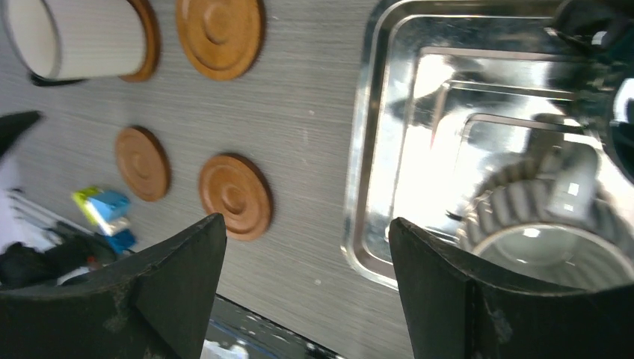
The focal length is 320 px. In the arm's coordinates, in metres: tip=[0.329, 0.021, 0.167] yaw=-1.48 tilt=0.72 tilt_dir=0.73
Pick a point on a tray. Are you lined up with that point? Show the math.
Tray: pixel (362, 149)
Where the gripper would land if lowered vertically: (393, 154)
Gap right in the image ≈ -0.025 m
Gap up in the image ≈ 0.003 m
Image right, in the arm's axes = (cos(yaw), sin(yaw)) = (cos(-1.48), sin(-1.48)) = (0.091, -0.996)
Image up, in the arm's axes = (-sin(yaw), cos(yaw)) = (0.996, 0.091)
Move = gap right * image right + gap up * image up = -0.025 * (0.091, -0.996) + 0.003 * (0.996, 0.091) = (0.001, 0.025) m
Target = tip + move = (0.329, 0.021) + (0.001, 0.025) = (0.330, 0.046) m
Distance to move = sqrt(0.001^2 + 0.025^2) = 0.025 m
Lined up (within 0.02 m)? 0.025 >= 0.02, so no
